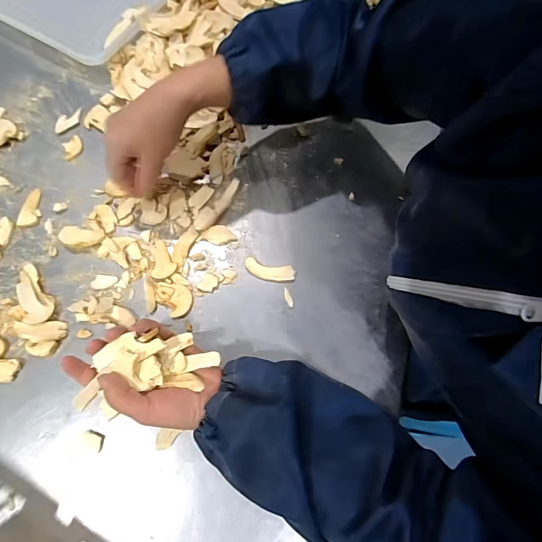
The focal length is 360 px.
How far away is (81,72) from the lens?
50.4 centimetres

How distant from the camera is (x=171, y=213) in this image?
429 millimetres

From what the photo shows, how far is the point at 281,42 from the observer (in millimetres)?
335

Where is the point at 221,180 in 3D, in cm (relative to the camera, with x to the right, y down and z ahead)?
(-6.2, -11.5, 45.2)

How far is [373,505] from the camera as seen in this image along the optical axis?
0.922ft

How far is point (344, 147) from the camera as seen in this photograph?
469 mm

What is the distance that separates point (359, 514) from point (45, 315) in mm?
352

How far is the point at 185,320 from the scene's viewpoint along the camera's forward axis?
0.390m

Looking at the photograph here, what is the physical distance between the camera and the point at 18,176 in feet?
1.454

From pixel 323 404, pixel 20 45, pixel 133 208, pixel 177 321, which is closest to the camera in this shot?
pixel 323 404

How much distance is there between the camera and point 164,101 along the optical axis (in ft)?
1.036

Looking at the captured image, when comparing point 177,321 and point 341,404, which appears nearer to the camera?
point 341,404

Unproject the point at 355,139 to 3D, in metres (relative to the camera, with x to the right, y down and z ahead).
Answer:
(0.111, -0.175, 0.472)

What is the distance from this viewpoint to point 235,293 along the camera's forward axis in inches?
15.84

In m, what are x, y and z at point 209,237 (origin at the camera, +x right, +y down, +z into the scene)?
(-0.073, -0.040, 0.422)

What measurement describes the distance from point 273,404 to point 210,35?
1.549 ft

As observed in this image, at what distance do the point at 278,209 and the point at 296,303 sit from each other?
122 millimetres

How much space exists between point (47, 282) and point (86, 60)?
1.025ft

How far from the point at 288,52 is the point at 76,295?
0.334m

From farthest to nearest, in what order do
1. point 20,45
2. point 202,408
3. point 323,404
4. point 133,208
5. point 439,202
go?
1. point 20,45
2. point 133,208
3. point 323,404
4. point 202,408
5. point 439,202

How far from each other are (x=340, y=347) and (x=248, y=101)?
0.271 m

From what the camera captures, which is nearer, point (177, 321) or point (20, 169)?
point (177, 321)
